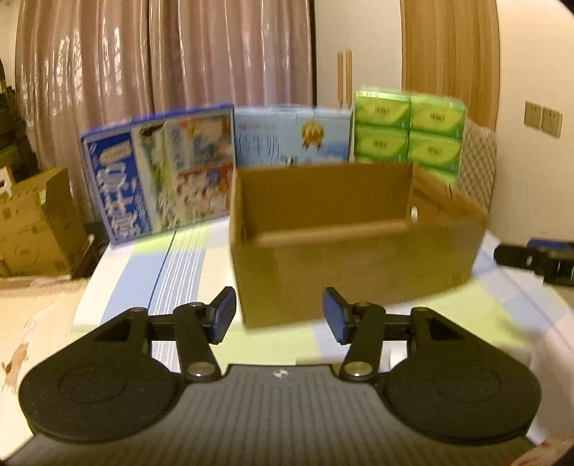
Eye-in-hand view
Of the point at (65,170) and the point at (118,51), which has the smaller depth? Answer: point at (65,170)
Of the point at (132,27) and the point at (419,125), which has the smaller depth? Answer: point at (419,125)
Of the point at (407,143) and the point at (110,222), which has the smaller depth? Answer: point at (110,222)
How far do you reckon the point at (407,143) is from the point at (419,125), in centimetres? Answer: 5.3
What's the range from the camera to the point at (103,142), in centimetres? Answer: 35.4
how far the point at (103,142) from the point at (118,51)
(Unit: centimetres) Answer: 117.9
